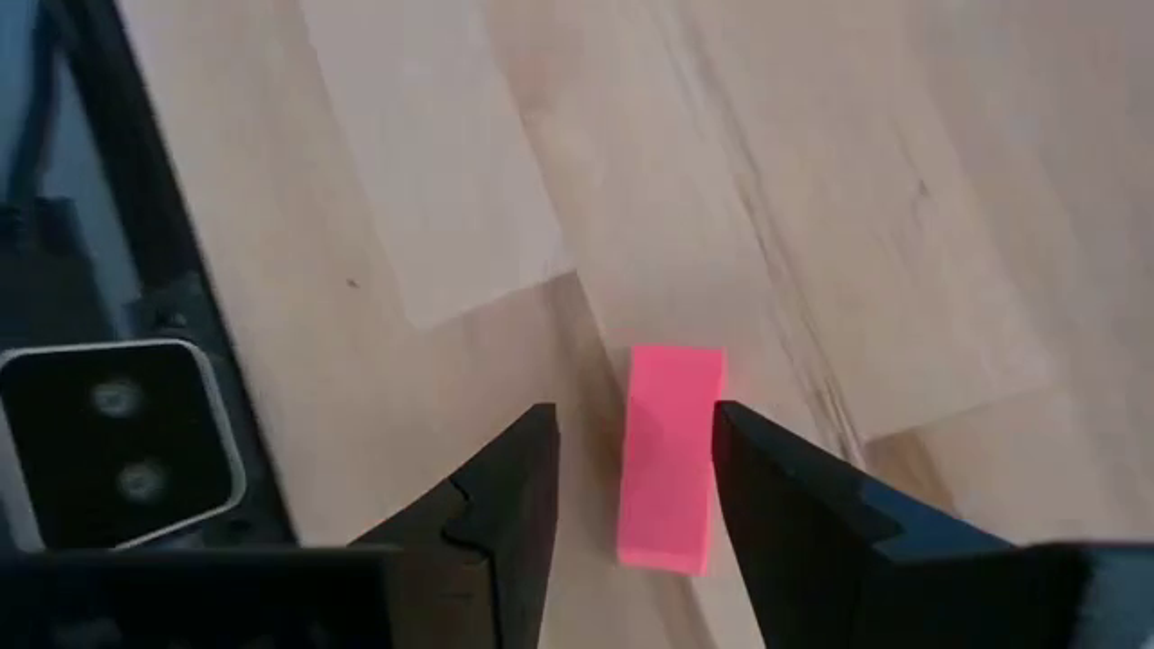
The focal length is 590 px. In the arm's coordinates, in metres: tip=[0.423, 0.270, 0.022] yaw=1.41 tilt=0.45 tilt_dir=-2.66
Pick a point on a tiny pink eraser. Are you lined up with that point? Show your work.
Tiny pink eraser: at (671, 457)
Spot straight below the gripper: (656, 414)
Gap right in the image ≈ 0.003 m
Gap up in the image ≈ -0.009 m
Image right, in the arm's axes = (cos(yaw), sin(yaw)) = (cos(1.41), sin(1.41)) = (0.160, 0.987)
Image up, in the arm's axes = (-sin(yaw), cos(yaw)) = (-0.987, 0.160)
Move = gap right × image right + gap up × image up = 0.003 × (0.160, 0.987) + (-0.009) × (-0.987, 0.160) = (0.009, 0.002) m
Goal = tip + move = (0.423, 0.270) + (0.009, 0.002) = (0.432, 0.272) m
Length of the move = √(0.009² + 0.002²) = 0.009 m
Lined up (within 0.02 m)? 0.009 < 0.02, so yes
